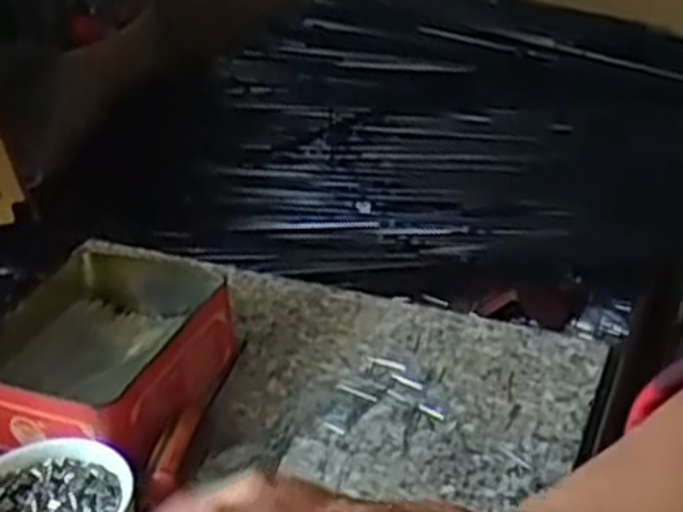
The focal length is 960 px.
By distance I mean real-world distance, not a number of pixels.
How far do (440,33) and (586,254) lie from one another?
0.764 ft

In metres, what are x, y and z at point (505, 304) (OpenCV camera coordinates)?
(0.100, 0.030, 0.591)

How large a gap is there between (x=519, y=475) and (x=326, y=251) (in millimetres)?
242

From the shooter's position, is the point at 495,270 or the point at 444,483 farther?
the point at 495,270

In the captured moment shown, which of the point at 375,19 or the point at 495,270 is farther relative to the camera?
the point at 375,19

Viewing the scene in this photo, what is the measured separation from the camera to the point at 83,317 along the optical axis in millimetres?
572

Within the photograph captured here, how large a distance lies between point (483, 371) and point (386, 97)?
0.27 m

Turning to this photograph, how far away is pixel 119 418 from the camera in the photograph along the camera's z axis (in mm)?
437

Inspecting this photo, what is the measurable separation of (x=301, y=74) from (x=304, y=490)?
52.8 centimetres

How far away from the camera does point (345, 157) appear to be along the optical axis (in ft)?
2.24

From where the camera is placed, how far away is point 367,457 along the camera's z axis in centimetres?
47.0

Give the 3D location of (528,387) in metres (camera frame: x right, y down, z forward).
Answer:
(0.099, 0.069, 0.508)

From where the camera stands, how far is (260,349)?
0.55 metres

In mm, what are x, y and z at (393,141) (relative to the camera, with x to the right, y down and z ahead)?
(37, -81, 678)

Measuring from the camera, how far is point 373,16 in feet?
2.52

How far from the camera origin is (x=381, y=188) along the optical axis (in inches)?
26.01

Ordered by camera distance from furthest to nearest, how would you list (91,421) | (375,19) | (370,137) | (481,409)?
(375,19) > (370,137) > (481,409) > (91,421)

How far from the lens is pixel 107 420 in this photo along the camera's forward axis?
0.44 m

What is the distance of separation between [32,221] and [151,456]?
0.874 ft

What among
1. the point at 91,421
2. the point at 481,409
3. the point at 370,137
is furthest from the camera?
the point at 370,137

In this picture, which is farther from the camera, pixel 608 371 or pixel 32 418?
pixel 608 371

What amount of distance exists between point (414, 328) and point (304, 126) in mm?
223

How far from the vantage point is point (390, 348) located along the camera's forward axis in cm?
54.2
